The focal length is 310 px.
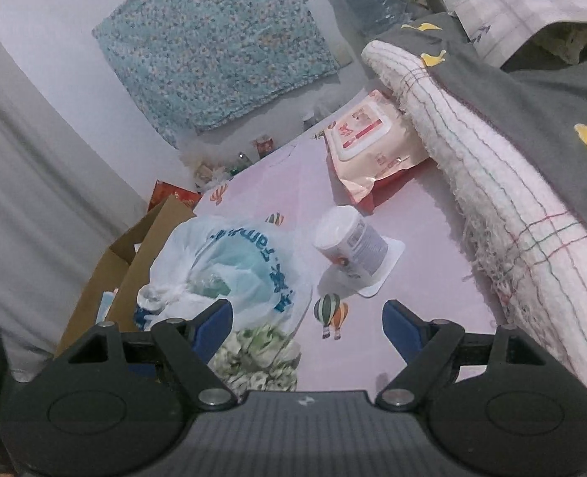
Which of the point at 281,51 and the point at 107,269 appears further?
the point at 281,51

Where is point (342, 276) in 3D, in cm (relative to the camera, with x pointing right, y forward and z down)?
(4.8, 30.9, 3.8)

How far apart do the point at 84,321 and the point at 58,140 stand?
52.37 inches

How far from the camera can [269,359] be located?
255 mm

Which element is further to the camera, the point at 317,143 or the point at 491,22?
the point at 317,143

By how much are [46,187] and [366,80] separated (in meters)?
1.907

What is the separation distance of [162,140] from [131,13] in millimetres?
887

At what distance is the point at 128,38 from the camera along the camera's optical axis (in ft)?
4.684

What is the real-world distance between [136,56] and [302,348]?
1.987 meters

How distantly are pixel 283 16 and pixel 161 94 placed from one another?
2.842ft

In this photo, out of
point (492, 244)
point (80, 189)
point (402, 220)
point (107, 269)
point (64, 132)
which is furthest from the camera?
point (80, 189)

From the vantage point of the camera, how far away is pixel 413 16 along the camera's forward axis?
3.835ft

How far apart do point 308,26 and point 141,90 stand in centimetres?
108.6

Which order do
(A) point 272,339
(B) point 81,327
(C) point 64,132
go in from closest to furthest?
(A) point 272,339
(B) point 81,327
(C) point 64,132

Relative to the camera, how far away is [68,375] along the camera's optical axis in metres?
0.054

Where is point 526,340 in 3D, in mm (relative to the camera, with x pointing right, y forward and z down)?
(68, 69, 30)

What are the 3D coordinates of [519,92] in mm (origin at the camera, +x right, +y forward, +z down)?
(207, 209, -135)

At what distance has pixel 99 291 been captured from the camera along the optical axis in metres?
0.586

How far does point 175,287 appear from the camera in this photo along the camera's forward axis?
0.311 metres

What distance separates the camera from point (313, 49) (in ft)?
4.907

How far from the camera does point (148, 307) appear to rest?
1.092 ft

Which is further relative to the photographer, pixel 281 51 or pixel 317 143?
pixel 281 51

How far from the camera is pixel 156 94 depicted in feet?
5.453
